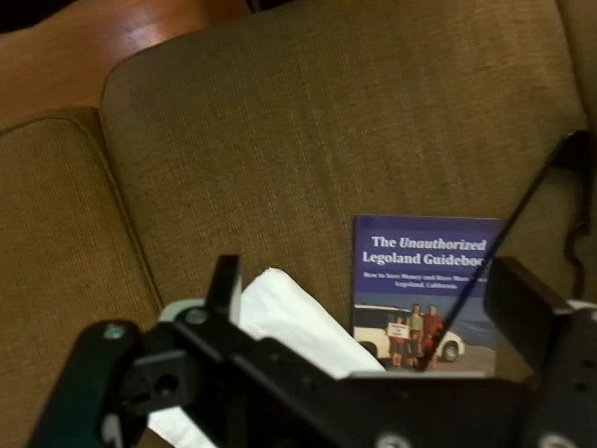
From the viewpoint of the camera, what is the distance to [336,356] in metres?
0.491

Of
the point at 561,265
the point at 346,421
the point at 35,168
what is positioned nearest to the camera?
the point at 346,421

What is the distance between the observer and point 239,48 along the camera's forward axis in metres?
0.525

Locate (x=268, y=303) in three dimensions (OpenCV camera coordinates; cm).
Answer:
(-3.3, 8.7, 49.7)

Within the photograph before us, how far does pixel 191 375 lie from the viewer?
0.375 ft

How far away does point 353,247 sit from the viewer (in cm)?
51.9

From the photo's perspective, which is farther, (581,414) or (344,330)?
(344,330)

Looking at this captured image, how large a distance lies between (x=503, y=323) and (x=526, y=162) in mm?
410

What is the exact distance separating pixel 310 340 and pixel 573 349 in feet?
1.337

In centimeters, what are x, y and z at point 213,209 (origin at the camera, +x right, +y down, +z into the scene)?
(-10.0, -1.7, 52.9)

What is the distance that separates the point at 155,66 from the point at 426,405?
53.6 cm

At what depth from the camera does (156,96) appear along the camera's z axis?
0.532 metres

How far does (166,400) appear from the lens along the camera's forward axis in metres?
0.113

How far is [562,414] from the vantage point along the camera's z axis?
0.077 metres

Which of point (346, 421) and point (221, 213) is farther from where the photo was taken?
point (221, 213)

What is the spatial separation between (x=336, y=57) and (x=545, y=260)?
0.318 metres

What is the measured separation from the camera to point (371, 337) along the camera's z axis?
0.516 meters

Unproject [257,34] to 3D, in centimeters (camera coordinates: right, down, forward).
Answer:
(-4.7, -21.8, 52.4)

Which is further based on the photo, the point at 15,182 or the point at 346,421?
the point at 15,182

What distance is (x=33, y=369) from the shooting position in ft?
1.785

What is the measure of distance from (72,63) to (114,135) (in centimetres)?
64.4

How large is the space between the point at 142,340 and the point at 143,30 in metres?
1.091

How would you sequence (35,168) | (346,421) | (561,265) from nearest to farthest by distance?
(346,421)
(561,265)
(35,168)
